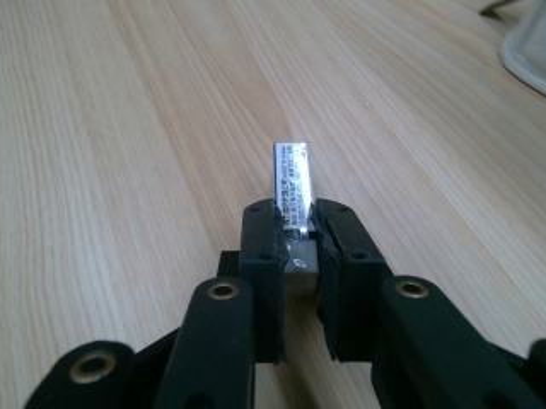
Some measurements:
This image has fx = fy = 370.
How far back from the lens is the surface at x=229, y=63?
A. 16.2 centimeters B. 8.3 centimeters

A. 16.2 centimeters

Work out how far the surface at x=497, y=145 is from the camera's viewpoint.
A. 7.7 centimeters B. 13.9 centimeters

B. 13.9 centimeters

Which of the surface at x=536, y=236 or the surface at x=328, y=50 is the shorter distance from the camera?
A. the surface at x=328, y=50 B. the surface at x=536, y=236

B. the surface at x=536, y=236

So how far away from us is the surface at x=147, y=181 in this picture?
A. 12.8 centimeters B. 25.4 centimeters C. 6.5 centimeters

A. 12.8 centimeters

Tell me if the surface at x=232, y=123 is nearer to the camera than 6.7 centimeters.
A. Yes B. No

B. No

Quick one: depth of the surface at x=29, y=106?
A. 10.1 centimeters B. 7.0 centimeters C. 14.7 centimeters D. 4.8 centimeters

C. 14.7 centimeters

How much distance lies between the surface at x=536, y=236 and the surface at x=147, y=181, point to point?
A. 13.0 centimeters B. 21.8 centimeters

A. 13.0 centimeters

